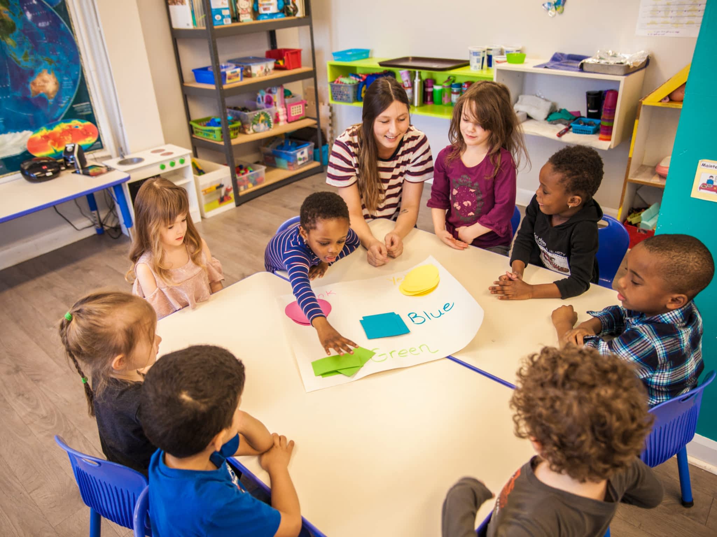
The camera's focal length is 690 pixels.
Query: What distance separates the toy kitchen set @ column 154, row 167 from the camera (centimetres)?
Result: It's roughly 377.6 centimetres from the lens.
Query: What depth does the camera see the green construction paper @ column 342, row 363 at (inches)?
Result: The depth is 80.5 inches.
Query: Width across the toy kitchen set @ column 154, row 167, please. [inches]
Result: Around 20.2 inches, I'd say.
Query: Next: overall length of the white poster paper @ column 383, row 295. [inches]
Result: It's about 24.1 inches long.
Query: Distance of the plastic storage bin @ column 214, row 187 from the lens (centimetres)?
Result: Its depth is about 416.9 centimetres.
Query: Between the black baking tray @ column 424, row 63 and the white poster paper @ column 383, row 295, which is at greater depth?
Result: That's the black baking tray.
